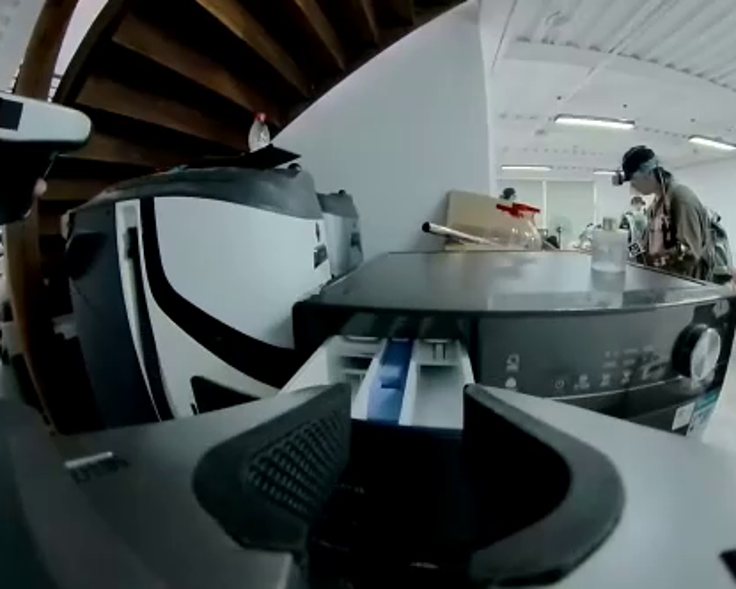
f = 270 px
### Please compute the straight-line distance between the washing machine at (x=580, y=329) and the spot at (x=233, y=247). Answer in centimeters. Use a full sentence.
The real-world distance between the washing machine at (x=580, y=329) and the spot at (x=233, y=247) is approximately 53.1cm.

